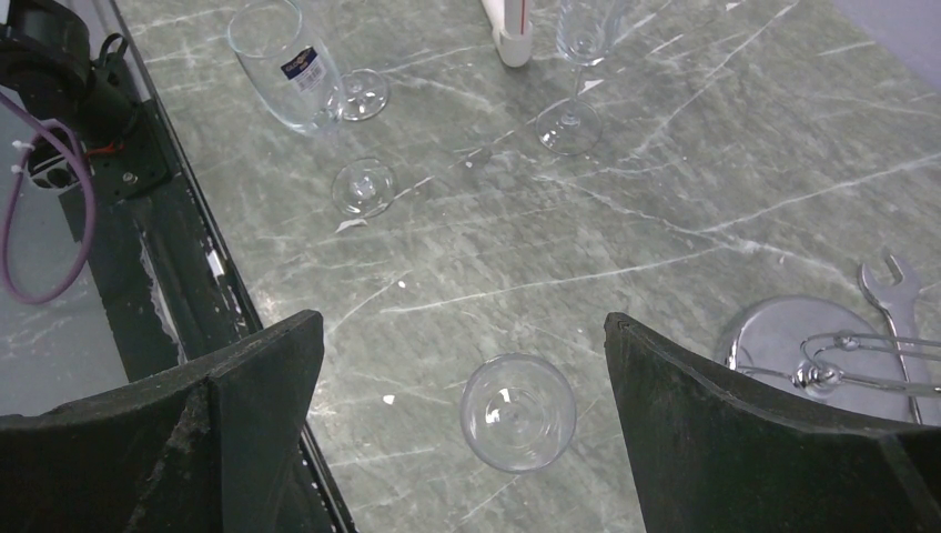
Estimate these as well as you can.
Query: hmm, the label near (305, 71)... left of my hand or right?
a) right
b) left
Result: b
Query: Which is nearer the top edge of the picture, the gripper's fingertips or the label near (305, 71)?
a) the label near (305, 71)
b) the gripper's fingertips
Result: a
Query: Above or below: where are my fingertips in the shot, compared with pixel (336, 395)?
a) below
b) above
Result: b
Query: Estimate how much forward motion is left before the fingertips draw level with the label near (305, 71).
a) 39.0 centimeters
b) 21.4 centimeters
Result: b
